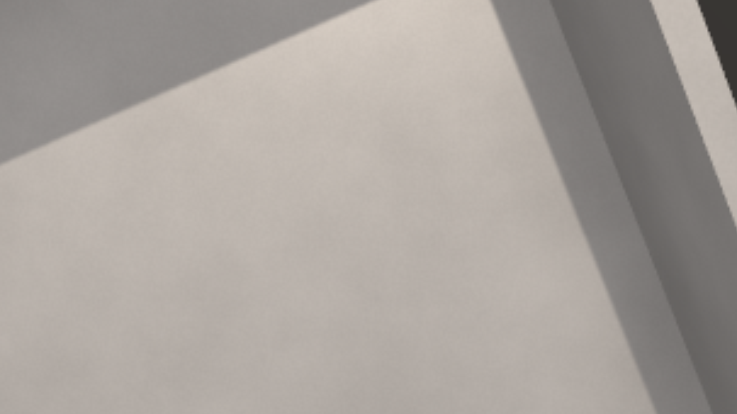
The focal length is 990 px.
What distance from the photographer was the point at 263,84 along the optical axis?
0.832 feet

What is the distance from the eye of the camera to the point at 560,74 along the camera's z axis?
0.836ft

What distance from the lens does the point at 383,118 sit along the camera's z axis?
0.836 feet

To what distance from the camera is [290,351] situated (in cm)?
25.9

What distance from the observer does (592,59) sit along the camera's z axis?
237 millimetres

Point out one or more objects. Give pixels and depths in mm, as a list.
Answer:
- bin (186, 271): 257 mm

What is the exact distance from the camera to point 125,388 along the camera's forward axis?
0.26 metres
